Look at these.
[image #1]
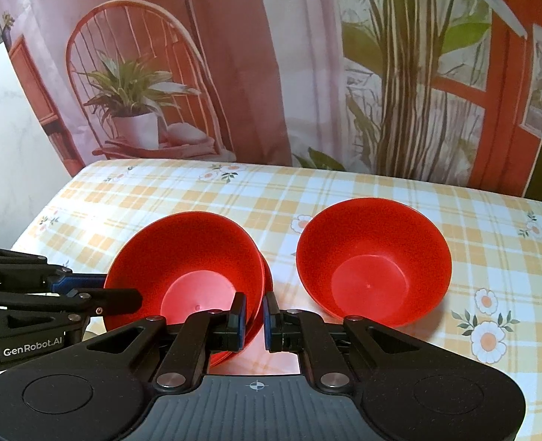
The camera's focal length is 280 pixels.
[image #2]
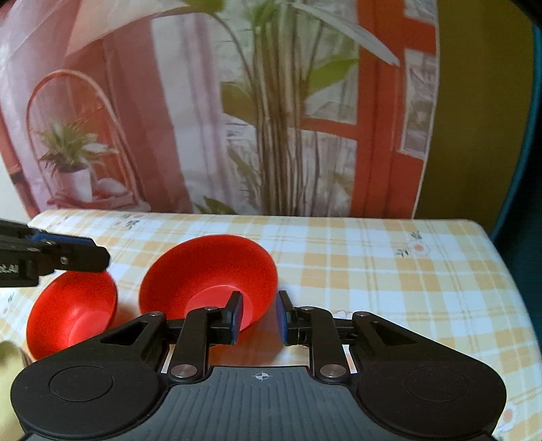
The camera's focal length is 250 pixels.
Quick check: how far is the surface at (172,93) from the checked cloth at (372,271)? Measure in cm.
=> approx. 37.8 cm
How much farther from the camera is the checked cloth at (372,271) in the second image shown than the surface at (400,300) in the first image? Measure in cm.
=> 4.6 cm
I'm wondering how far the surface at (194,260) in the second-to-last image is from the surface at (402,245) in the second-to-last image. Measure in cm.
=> approx. 17.5 cm
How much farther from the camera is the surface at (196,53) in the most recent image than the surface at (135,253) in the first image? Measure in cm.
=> 10.5 cm
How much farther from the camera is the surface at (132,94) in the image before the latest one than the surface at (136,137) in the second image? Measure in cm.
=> 6.7 cm
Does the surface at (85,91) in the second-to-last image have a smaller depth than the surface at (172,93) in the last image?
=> no
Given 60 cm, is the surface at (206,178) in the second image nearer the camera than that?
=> yes
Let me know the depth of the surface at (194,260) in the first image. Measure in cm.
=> approx. 20.2 cm
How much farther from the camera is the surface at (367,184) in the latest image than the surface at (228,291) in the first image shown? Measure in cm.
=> 15.5 cm
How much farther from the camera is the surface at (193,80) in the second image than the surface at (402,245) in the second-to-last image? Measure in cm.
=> 9.0 cm
